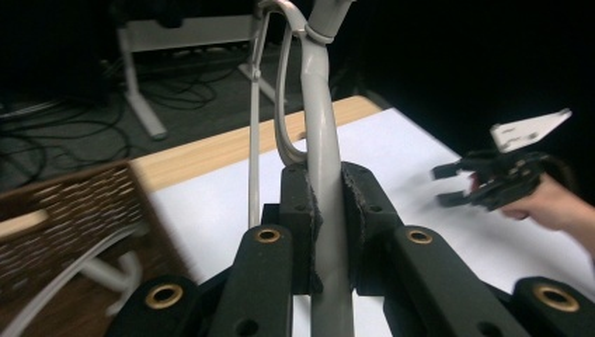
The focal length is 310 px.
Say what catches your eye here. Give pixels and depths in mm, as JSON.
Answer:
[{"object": "grey bar", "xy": [323, 184], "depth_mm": 100}]

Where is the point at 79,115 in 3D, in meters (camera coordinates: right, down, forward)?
(-1.063, -0.258, 1.471)

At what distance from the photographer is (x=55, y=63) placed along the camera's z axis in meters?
1.226

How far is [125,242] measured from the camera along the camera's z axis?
0.363 m

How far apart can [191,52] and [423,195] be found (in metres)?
2.037

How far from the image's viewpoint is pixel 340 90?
5.987 ft

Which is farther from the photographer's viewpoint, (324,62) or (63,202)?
(63,202)

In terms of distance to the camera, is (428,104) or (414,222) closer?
(414,222)

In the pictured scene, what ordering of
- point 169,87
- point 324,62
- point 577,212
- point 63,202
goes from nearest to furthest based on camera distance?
point 324,62 < point 63,202 < point 577,212 < point 169,87

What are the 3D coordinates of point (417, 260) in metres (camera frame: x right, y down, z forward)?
(0.025, 0.019, 0.062)

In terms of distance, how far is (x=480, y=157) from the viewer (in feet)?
1.531

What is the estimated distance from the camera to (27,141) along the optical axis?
1305mm

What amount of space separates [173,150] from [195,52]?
185.3cm

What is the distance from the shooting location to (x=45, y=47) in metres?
1.173

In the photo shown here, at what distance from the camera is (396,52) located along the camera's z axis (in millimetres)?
1380

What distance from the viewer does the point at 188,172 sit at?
0.503 meters

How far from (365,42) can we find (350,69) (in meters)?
0.165

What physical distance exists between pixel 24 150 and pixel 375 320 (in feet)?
5.087
